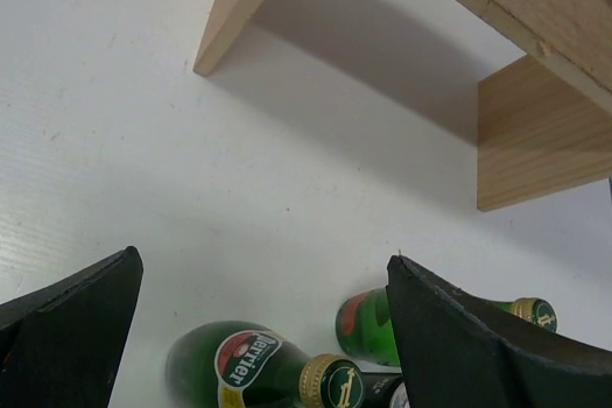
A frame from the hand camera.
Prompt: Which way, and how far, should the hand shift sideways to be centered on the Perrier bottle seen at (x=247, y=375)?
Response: left by 1.1 centimeters

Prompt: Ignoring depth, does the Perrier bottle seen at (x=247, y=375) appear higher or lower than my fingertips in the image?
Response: lower

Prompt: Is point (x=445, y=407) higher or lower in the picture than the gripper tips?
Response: lower

